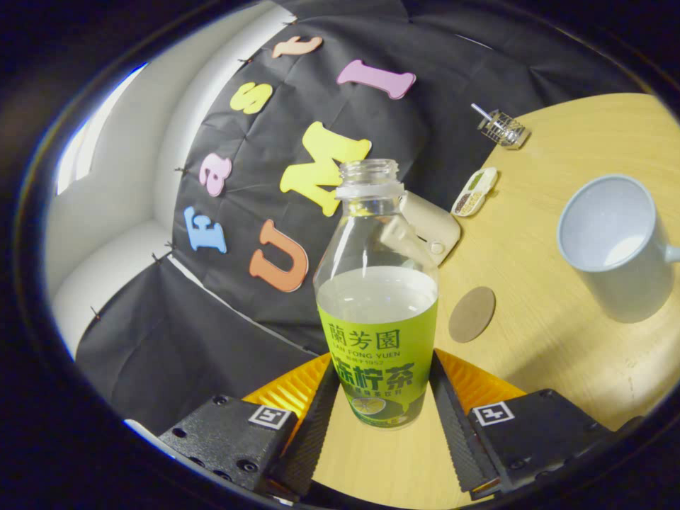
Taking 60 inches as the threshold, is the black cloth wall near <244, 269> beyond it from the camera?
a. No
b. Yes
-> a
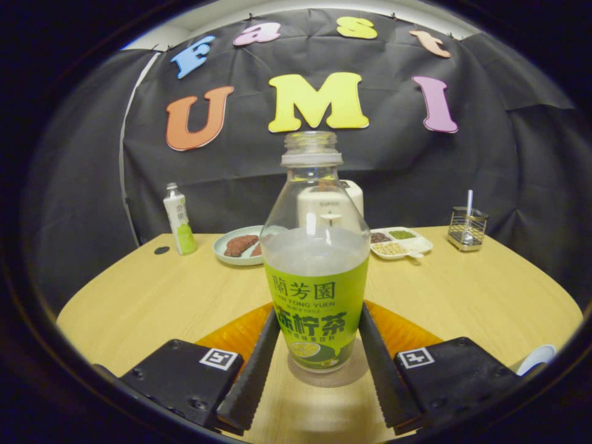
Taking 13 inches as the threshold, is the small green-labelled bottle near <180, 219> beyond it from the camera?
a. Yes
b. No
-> a
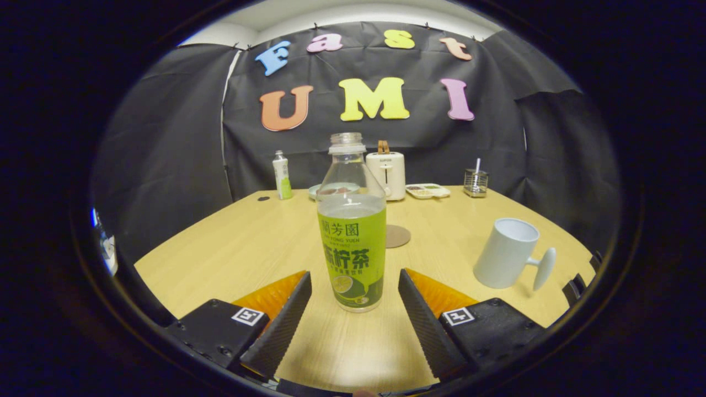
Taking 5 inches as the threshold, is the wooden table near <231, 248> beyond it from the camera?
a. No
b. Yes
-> b
